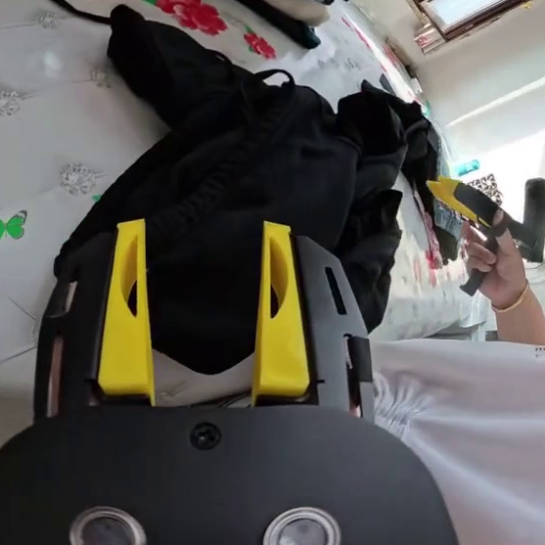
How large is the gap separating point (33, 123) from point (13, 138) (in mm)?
29

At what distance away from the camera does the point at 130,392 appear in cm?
6.1

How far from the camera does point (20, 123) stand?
0.173 meters

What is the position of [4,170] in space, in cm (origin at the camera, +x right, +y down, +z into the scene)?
(-25.5, -8.8, 16.5)

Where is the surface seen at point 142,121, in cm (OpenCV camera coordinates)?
(-15.7, -18.5, 27.8)

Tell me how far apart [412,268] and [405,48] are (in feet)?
7.910

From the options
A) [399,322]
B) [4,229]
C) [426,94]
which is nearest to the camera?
[4,229]

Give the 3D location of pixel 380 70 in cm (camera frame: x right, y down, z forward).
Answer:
(64.9, -103.9, 119.4)

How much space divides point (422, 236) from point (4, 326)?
1.151 m

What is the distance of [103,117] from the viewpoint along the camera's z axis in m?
0.242

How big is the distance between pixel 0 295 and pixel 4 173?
12.1cm

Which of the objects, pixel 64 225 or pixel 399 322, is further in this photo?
pixel 399 322

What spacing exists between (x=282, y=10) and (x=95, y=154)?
0.663 meters

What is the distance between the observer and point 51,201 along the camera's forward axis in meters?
0.202

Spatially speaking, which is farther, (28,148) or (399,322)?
(399,322)

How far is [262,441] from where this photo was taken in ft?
0.174

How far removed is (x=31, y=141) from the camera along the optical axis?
0.185 m

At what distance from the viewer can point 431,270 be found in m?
1.008

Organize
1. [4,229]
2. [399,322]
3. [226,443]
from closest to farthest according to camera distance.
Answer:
1. [226,443]
2. [4,229]
3. [399,322]

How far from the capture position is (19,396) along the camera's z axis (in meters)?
0.170

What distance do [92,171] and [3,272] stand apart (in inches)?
5.53

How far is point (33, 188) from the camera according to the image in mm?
188

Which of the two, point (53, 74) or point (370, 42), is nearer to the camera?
point (53, 74)
